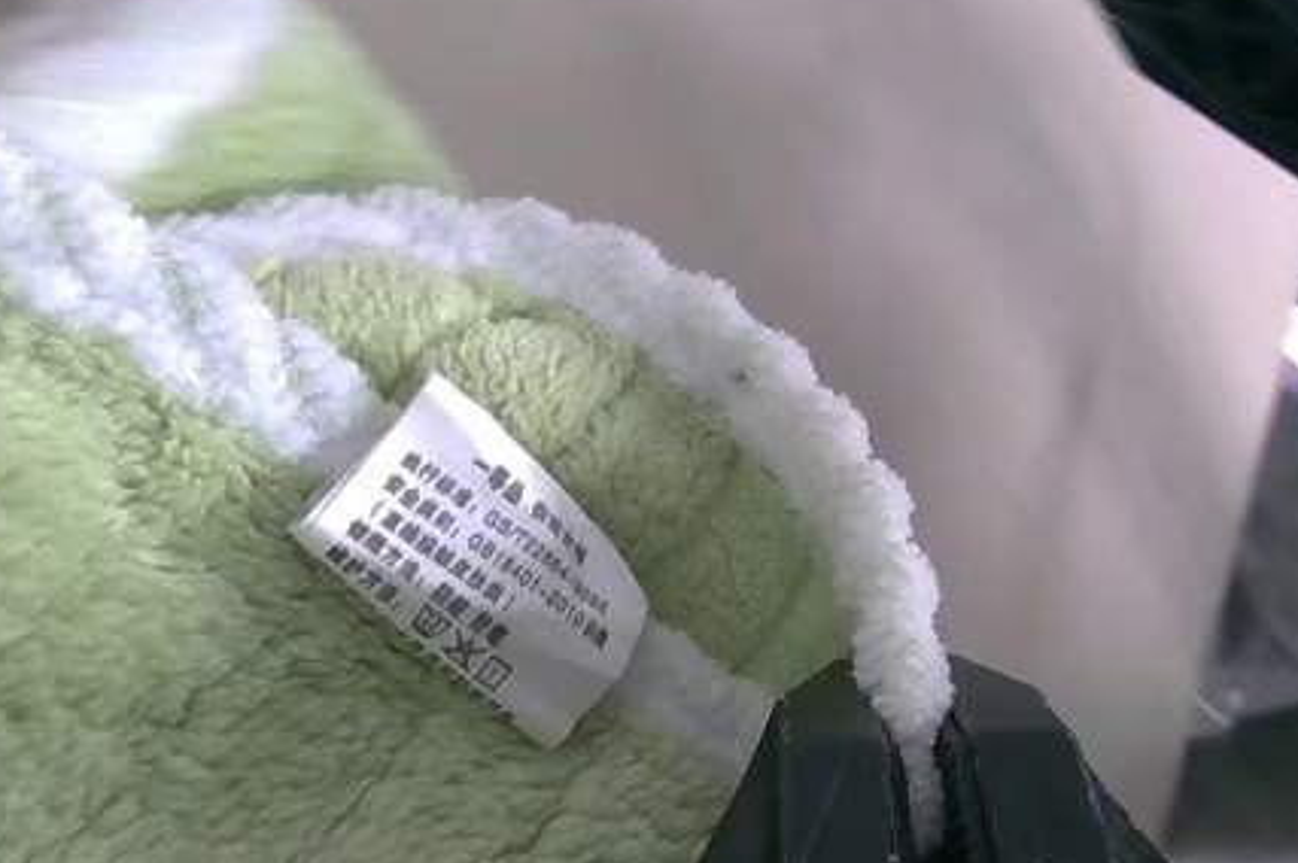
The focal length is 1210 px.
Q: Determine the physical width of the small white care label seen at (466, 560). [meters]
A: 0.018 m
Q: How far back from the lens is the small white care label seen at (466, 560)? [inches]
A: 3.9 in
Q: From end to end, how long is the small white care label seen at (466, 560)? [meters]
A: 0.028 m
